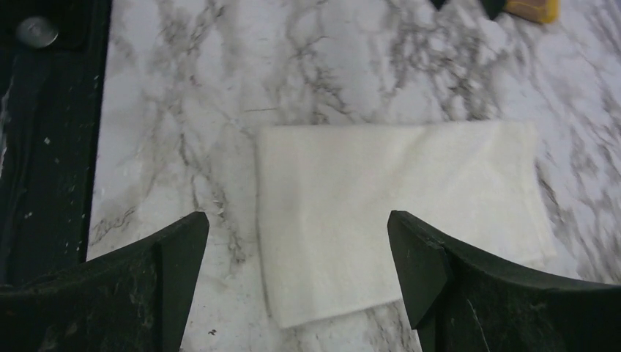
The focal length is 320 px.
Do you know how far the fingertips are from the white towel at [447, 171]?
243 millimetres
